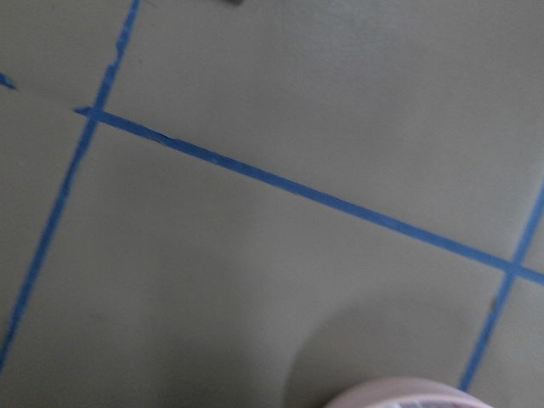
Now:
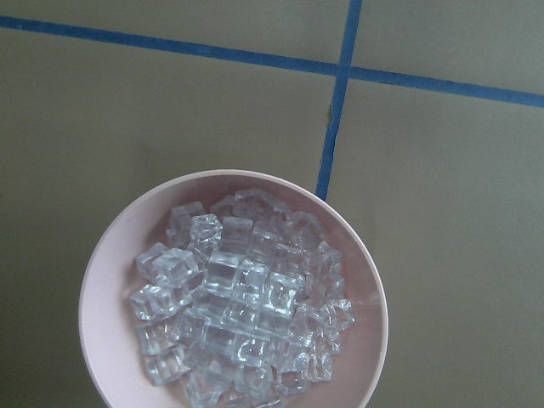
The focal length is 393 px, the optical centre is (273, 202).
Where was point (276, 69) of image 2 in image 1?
[454, 254]
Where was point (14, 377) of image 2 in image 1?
out of view
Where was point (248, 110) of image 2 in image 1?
[420, 286]
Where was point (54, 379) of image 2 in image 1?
out of view
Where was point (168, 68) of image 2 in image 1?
[353, 232]
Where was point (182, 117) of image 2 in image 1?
[356, 280]
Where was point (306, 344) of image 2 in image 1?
out of view
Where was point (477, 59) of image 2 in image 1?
out of view
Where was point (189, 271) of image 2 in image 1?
out of view
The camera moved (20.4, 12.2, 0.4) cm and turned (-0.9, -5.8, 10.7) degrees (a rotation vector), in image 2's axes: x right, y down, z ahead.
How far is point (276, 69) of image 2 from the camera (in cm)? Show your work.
Match in image 1: (454, 254)
Lens distortion: small
Corrected for the turn = (454, 254) rotated by (0.9, 5.8, -10.7) degrees = (511, 210)
Parallax in x = 511 - 276 = 235 px
Pixels from centre = 511 - 273 = 238 px
Depth = (focal length * move right - pixels from centre * move ahead) / parallax = (393 * 20.4 - 238 * 0.4) / 235 = (8017.2 - 95.2) / 235 = 7922 / 235 = 33.7 cm
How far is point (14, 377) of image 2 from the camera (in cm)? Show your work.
Match in image 1: out of view, so can't triangulate
Depth ≈ 37.4 cm
